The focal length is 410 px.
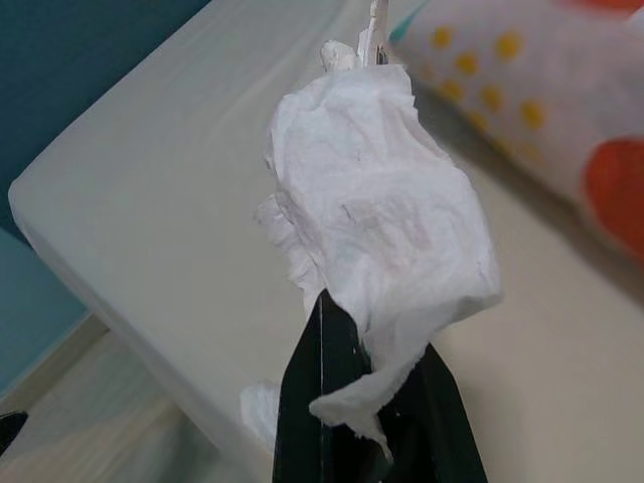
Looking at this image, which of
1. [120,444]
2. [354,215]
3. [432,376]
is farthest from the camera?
[120,444]

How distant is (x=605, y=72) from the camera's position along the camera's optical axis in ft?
0.651

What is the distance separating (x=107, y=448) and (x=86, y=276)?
597mm

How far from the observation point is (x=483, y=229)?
0.077m

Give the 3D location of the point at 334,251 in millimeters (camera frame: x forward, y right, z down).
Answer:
(90, 2, 3)

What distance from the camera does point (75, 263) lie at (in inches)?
17.13

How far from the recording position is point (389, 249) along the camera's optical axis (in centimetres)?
8.2

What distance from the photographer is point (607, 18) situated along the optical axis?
0.197 metres

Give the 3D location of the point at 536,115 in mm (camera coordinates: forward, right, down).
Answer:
(241, 126, -72)

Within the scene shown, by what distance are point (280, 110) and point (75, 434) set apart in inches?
39.22

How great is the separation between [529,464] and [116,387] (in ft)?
3.118

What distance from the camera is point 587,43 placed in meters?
0.205

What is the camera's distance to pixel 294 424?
0.065m

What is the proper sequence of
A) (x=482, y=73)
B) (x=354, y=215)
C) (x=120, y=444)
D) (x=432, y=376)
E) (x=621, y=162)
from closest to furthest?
1. (x=432, y=376)
2. (x=354, y=215)
3. (x=621, y=162)
4. (x=482, y=73)
5. (x=120, y=444)

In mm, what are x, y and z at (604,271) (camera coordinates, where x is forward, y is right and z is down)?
(210, 145, 18)

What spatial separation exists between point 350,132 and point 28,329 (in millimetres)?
1016

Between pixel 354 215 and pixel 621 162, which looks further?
pixel 621 162

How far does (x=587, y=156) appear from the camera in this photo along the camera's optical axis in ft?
0.720

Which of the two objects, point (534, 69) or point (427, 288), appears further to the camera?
point (534, 69)

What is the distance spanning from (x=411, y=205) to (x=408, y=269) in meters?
0.015

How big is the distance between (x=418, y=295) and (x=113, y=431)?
974 millimetres

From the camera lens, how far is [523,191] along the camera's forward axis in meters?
0.267

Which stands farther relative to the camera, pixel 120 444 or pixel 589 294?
pixel 120 444
